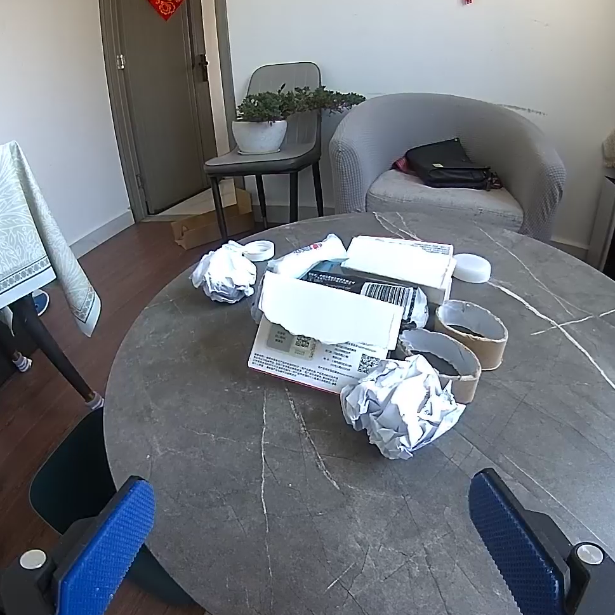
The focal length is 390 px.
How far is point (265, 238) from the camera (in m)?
0.418
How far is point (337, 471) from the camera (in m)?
0.185
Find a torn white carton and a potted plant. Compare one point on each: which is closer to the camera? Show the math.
Torn white carton: pixel (320, 336), depth ≈ 19.8 cm
Potted plant: pixel (260, 127), depth ≈ 128.4 cm
Comparison: 19.8 < 128.4
Answer: torn white carton
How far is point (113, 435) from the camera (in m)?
0.207
